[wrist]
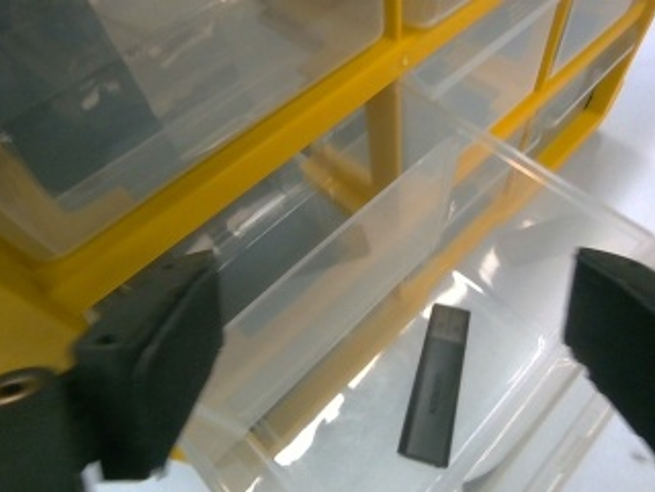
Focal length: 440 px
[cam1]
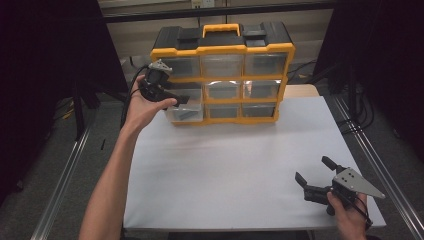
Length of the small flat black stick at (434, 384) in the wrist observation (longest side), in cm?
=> 5.8 cm
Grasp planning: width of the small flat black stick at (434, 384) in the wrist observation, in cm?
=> 1.7 cm
